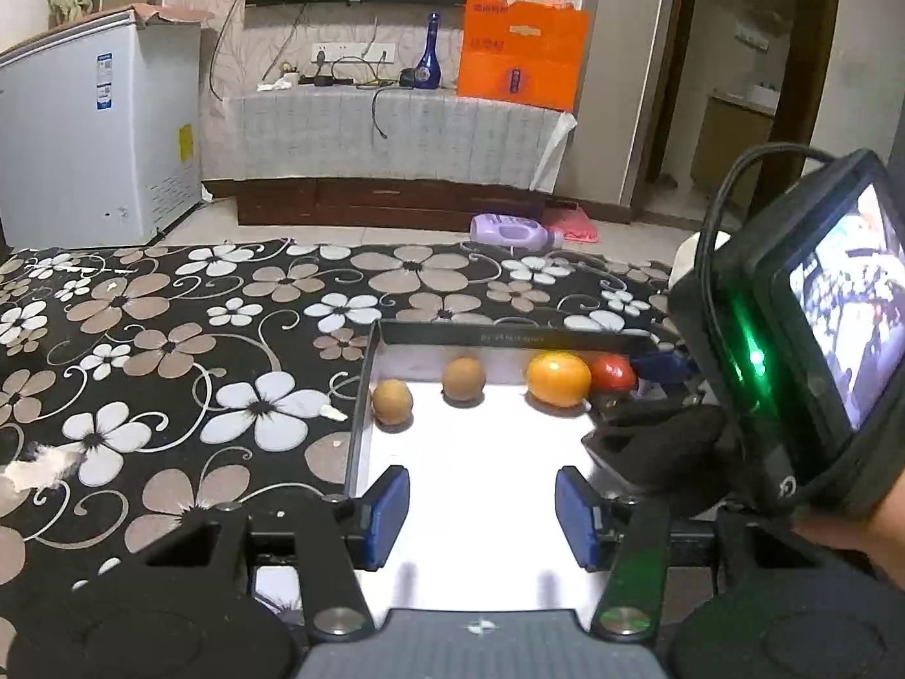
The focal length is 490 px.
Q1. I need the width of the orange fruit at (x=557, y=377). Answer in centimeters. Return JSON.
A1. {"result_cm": 3.7}

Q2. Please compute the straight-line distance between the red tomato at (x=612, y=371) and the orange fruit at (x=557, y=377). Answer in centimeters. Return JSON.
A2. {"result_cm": 3.5}

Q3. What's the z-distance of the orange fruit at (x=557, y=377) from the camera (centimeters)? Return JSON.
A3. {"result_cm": 26.9}

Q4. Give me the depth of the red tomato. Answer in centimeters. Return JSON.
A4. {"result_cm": 27.8}

